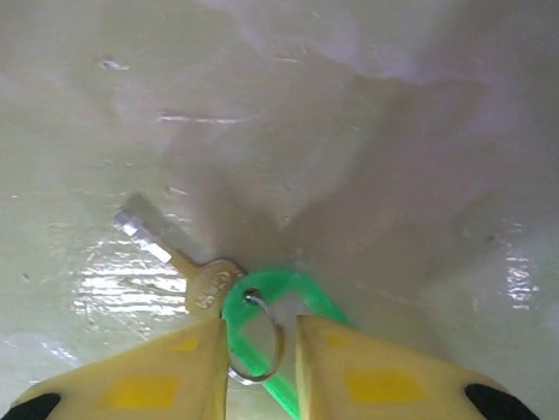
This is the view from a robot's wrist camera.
Is the brass key at pixel column 176, row 266 right or left of the gripper's fingertips from this viewpoint?

Left.

From the camera's view, compared with the brass key at pixel column 176, row 266, is the green tag at pixel column 289, row 291 right or left?

Right.

